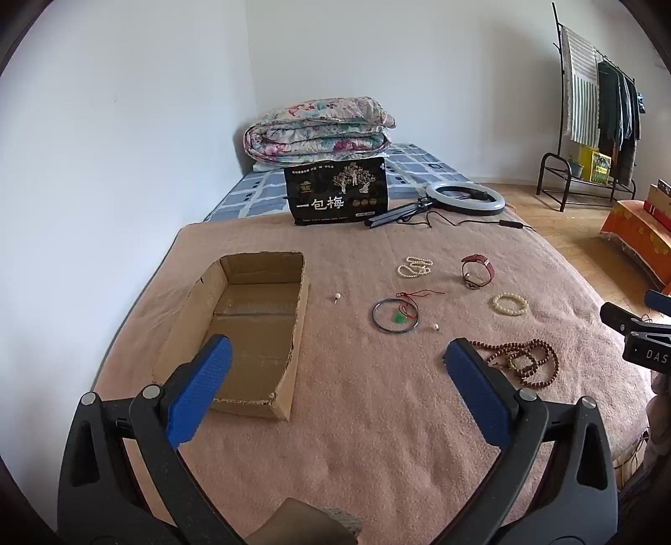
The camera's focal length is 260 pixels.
Input: longest dimension the black snack bag at pixel column 325, row 192
[centimeters]
Output: 23.7 cm.
Input: what depth is the red-strap watch at pixel column 476, row 258 at
[centimeters]
Output: 38.5 cm.
Input: Give the depth of the cardboard box at pixel column 250, row 297 relative to the camera. [centimeters]
Output: 42.4 cm.
